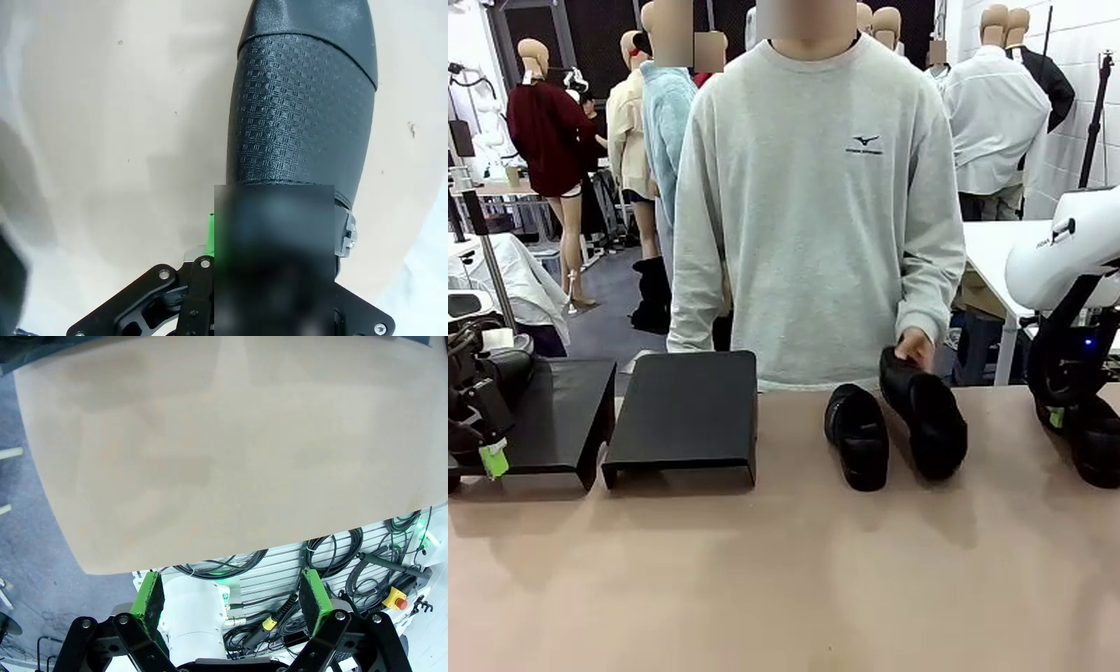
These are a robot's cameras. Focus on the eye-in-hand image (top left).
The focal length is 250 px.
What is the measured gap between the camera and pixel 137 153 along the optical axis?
0.588 feet

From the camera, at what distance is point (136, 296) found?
0.086m

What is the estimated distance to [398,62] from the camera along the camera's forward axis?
14.7cm

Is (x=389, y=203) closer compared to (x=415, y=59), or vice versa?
(x=415, y=59)

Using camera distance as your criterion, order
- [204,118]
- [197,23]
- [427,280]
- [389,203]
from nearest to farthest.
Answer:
[197,23], [204,118], [389,203], [427,280]

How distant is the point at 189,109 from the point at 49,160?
0.129 m

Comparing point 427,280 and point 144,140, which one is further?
point 427,280

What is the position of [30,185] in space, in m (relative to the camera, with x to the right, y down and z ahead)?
(-0.184, 0.011, 0.191)

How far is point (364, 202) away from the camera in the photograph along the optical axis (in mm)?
204

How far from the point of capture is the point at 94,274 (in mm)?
243

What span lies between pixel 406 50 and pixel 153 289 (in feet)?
0.733

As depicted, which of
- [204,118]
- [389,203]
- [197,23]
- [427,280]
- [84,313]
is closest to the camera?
[197,23]

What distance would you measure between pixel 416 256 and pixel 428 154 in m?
1.335

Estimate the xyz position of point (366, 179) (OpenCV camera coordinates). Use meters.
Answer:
(0.121, 0.004, 0.192)

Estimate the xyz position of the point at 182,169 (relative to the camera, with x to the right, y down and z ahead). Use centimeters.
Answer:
(-3.1, -0.3, 18.6)

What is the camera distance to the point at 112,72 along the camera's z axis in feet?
0.495

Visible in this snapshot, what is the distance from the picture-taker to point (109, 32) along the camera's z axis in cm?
13.8

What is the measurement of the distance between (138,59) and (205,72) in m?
0.045

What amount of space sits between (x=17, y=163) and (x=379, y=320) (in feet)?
0.908

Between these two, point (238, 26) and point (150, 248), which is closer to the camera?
point (238, 26)

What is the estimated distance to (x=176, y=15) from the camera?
0.444 feet

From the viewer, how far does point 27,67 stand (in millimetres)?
142

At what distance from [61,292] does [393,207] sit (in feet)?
1.331
